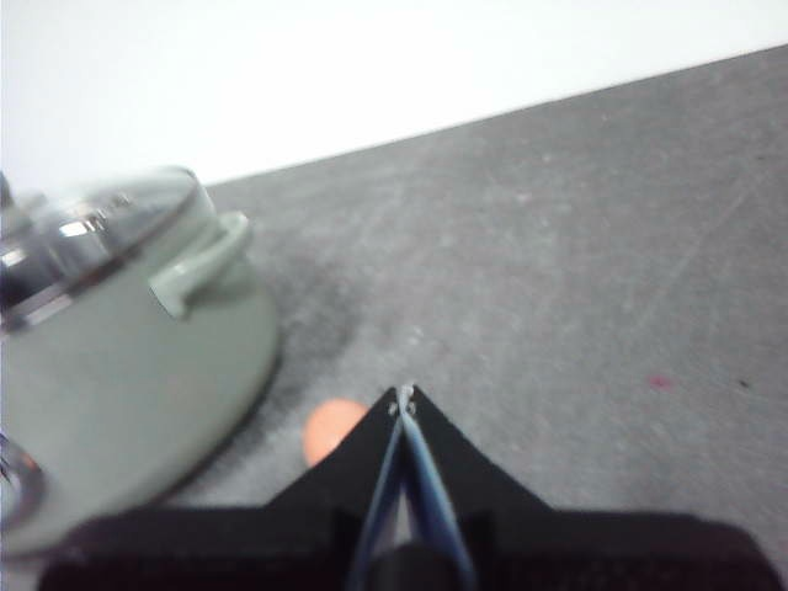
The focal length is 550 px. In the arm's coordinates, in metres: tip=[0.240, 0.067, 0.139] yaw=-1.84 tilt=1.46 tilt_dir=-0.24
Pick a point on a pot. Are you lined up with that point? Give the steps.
Pot: at (124, 346)
Spot straight below the gripper: below the picture
Gap right in the picture ≈ -0.155 m
Gap up in the picture ≈ 0.132 m
Picture right, in the arm's axes = (cos(yaw), sin(yaw)) = (cos(-1.84), sin(-1.84)) = (-0.266, -0.964)
Picture up, in the arm's axes = (-sin(yaw), cos(yaw)) = (0.964, -0.266)
Move = gap right · picture right + gap up · picture up = -0.155 · (-0.266, -0.964) + 0.132 · (0.964, -0.266) = (0.168, 0.114) m
New position = tip + move = (0.240, 0.067) + (0.168, 0.114) = (0.408, 0.181) m
Length of the move = √(0.168² + 0.114²) = 0.203 m
Lined up (within 0.02 m)? 0.203 ≥ 0.02, so no
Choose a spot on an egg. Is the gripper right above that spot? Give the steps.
Egg: at (334, 429)
Spot straight below the gripper: below the picture
Gap right in the picture ≈ -0.062 m
Gap up in the picture ≈ 0.113 m
Picture right, in the arm's axes = (cos(yaw), sin(yaw)) = (cos(-1.84), sin(-1.84)) = (-0.266, -0.964)
Picture up, in the arm's axes = (-sin(yaw), cos(yaw)) = (0.964, -0.266)
Move = gap right · picture right + gap up · picture up = -0.062 · (-0.266, -0.964) + 0.113 · (0.964, -0.266) = (0.125, 0.030) m
New position = tip + move = (0.240, 0.067) + (0.125, 0.030) = (0.365, 0.097) m
Length of the move = √(0.125² + 0.030²) = 0.129 m
Lined up (within 0.02 m)? 0.129 ≥ 0.02, so no
